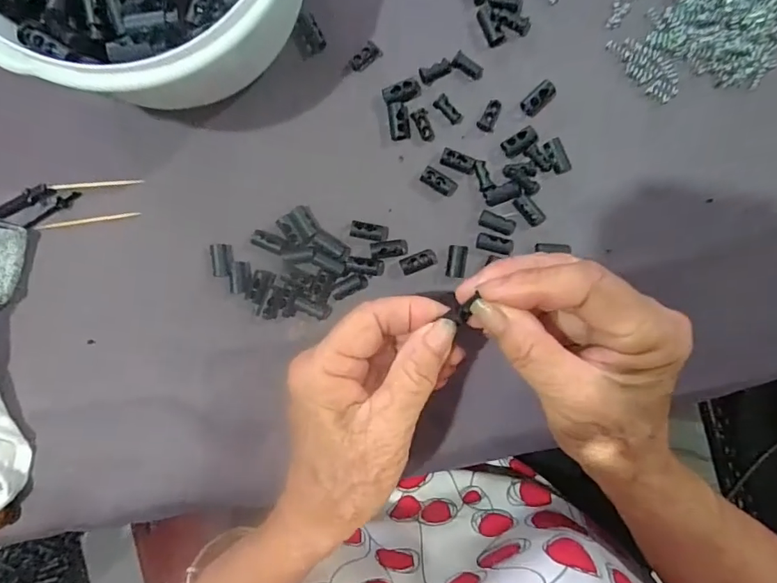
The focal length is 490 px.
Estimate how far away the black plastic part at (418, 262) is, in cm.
27.6
